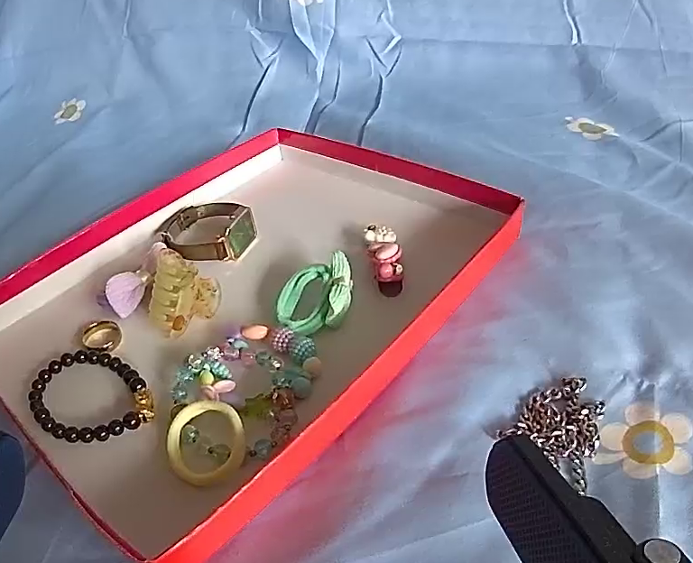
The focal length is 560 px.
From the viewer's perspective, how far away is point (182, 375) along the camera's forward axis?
0.811 ft

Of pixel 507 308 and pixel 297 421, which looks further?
pixel 507 308

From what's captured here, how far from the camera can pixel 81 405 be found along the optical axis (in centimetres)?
24.3

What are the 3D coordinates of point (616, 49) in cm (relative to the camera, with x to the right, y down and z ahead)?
(27.2, -22.0, 46.3)

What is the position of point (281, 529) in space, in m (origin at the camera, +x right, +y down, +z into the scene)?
(-0.022, 0.092, 0.192)

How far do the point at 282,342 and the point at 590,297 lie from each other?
168 millimetres

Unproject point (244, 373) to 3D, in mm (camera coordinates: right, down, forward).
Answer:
(-48, 44, 258)

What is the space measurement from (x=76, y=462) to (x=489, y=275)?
0.236 meters

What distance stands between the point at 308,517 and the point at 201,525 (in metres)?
0.044

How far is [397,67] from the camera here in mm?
526

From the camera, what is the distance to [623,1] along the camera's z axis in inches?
18.10

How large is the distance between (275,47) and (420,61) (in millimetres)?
155

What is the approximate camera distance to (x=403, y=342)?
243mm

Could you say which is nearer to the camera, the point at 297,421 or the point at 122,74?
the point at 297,421

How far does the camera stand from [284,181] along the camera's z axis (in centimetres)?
41.1

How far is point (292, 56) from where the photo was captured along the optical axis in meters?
0.548

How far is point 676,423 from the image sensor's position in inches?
8.44

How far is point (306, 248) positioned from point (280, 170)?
10.8 centimetres

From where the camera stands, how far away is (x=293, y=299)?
293 mm

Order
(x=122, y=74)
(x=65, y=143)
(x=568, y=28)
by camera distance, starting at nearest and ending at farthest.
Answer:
1. (x=568, y=28)
2. (x=65, y=143)
3. (x=122, y=74)

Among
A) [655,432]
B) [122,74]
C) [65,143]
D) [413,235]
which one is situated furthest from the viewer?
[122,74]

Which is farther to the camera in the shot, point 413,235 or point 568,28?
point 568,28

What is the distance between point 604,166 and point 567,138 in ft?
0.164
